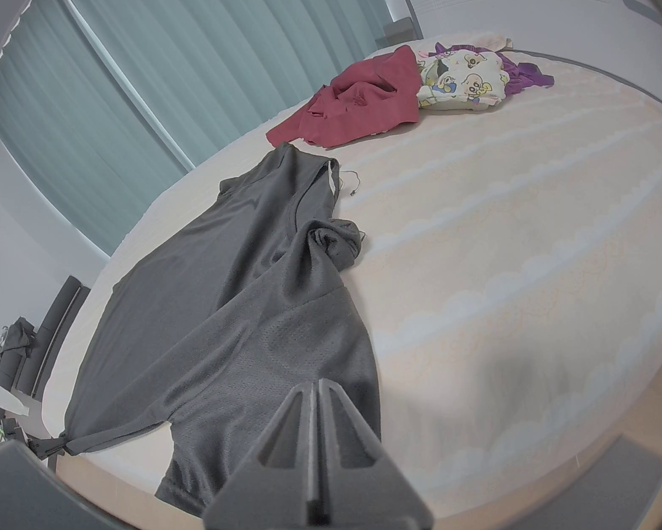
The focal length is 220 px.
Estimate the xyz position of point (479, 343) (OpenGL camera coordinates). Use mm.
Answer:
(80, -41, -101)

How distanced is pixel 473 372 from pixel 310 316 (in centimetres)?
9.1

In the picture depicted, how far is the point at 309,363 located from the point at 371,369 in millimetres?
33

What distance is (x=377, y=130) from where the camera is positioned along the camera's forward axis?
0.945 ft

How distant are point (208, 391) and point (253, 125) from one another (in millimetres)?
1713

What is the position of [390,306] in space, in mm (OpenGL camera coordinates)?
(38, -26, -136)

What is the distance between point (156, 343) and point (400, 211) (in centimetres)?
29.7

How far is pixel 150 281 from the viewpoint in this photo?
31.4 centimetres

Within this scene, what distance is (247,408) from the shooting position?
0.363 feet

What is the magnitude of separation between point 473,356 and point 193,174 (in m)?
1.37

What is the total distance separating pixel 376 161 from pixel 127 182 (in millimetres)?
2203

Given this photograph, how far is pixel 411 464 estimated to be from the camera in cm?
7.9

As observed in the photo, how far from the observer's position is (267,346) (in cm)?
11.3

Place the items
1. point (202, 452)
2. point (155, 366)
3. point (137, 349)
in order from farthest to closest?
point (137, 349) → point (155, 366) → point (202, 452)

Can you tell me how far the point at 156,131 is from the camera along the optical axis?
1.18 m

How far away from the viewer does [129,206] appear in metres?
1.51

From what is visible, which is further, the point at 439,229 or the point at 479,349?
the point at 439,229

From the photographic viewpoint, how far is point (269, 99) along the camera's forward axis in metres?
1.26

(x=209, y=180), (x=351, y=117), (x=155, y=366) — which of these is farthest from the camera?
(x=209, y=180)

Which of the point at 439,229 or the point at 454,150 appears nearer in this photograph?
the point at 439,229

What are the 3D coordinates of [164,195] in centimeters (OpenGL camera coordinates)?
(-103.4, 44.3, -110.8)

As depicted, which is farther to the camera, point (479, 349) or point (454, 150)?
point (454, 150)

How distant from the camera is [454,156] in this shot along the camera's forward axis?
0.686 feet
